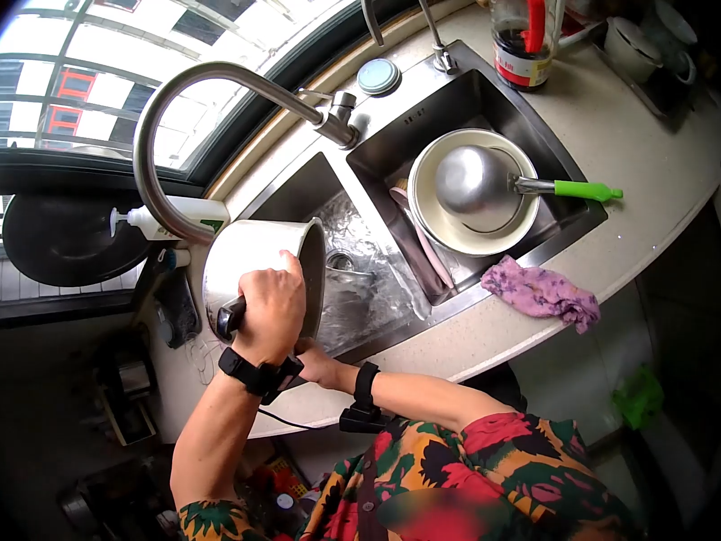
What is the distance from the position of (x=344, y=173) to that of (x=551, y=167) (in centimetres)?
38.2

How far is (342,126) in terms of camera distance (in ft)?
1.388

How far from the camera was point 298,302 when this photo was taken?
0.299 metres

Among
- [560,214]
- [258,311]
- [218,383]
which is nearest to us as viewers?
[218,383]

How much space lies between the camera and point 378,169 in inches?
24.43

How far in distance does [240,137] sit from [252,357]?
19.16 inches

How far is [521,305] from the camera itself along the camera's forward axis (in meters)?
0.351

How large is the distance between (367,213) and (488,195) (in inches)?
8.13

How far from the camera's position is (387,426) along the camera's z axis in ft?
1.081

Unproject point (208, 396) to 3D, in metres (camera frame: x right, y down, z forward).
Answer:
(-0.147, 0.123, 0.219)

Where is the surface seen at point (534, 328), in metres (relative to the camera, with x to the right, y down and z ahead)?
(0.264, 0.088, 0.353)

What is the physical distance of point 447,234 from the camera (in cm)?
45.6

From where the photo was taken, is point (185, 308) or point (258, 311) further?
point (185, 308)

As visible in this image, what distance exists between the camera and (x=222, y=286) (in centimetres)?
36.0

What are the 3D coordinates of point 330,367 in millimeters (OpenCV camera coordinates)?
(-43, 139, 376)

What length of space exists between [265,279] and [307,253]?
0.318 metres

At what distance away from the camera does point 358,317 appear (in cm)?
68.0

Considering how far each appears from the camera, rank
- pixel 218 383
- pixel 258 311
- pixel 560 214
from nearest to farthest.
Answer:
pixel 218 383
pixel 258 311
pixel 560 214

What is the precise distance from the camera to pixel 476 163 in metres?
0.353

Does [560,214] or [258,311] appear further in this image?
[560,214]

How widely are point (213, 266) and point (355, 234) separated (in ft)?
1.249

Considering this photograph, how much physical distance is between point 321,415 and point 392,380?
0.277 m
